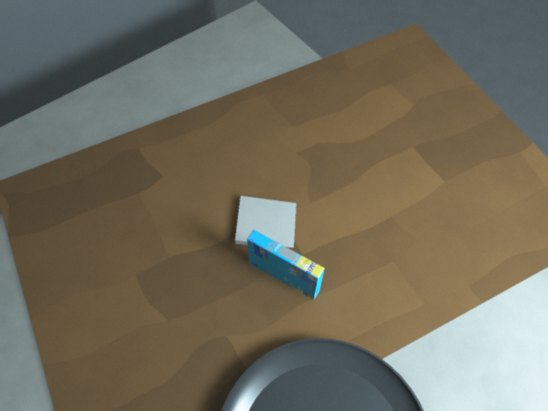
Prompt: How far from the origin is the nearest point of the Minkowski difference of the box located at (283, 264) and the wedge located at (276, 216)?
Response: 0.5 inches

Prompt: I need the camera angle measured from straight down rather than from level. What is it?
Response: 30°

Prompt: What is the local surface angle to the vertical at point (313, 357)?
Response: 62°

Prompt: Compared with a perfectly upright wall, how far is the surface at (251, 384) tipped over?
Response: 57°

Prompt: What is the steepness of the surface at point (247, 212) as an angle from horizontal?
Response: 8°

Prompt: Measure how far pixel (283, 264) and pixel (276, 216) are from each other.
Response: 4.0 inches

